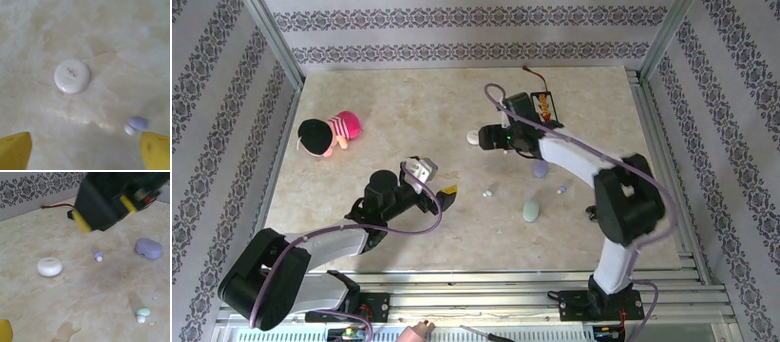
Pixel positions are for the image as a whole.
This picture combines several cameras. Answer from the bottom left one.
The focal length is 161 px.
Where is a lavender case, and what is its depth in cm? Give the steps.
Position in the image: (149, 248)
Edges: (135, 243), (160, 253)
Span in pixels = sqrt((160 - 135)**2 + (253 - 243)**2) = 27 px
True span ~ 5.7 cm
Depth = focal length * true span / span in pixels = 161 * 5.7 / 27 = 34.0 cm
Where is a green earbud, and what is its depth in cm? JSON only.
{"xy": [142, 312], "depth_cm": 23.7}
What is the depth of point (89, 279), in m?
0.306
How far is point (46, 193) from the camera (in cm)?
56.0
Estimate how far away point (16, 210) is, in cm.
51.4
